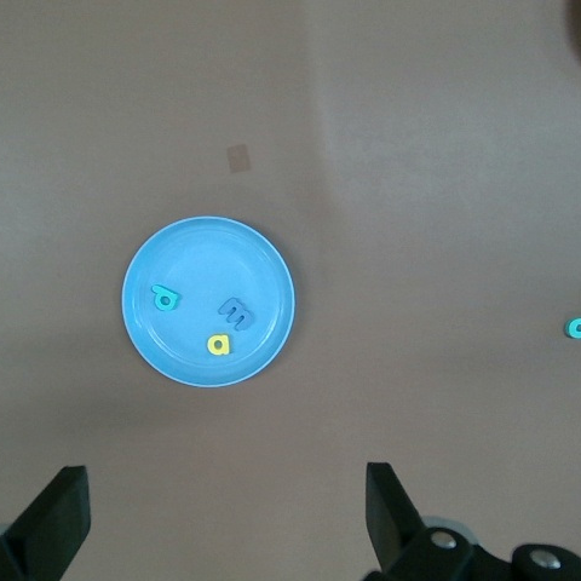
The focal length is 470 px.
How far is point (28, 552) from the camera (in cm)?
11.3
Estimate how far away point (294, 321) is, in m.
0.568
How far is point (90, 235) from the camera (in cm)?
55.2
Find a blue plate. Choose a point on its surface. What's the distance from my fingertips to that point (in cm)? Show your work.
Where the fingertips would meet: at (229, 473), depth ≈ 16.4 cm
Blue plate: at (208, 299), depth ≈ 55.9 cm
Forward = object depth - fingertip depth = 55.9 - 16.4 = 39.5 cm
Right of the fingertips ≈ -5.0 cm
Down from the fingertips ≈ -5.8 cm
Total distance = sqrt(forward^2 + right^2 + down^2) = sqrt(39.5^2 + (-5.0)^2 + (-5.8)^2) = 40.2 cm
